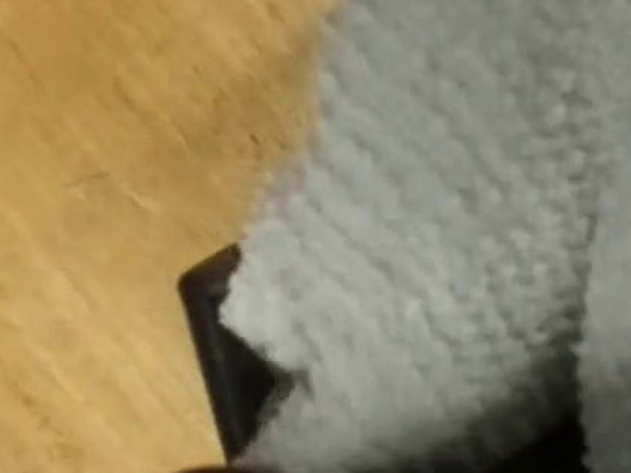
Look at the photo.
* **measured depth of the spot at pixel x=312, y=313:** 14.3 centimeters
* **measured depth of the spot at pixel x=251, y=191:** 30.4 centimeters
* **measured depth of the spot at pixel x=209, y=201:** 30.7 centimeters
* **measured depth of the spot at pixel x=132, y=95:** 30.7 centimeters
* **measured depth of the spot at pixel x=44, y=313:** 32.2 centimeters
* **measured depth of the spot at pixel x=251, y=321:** 14.5 centimeters
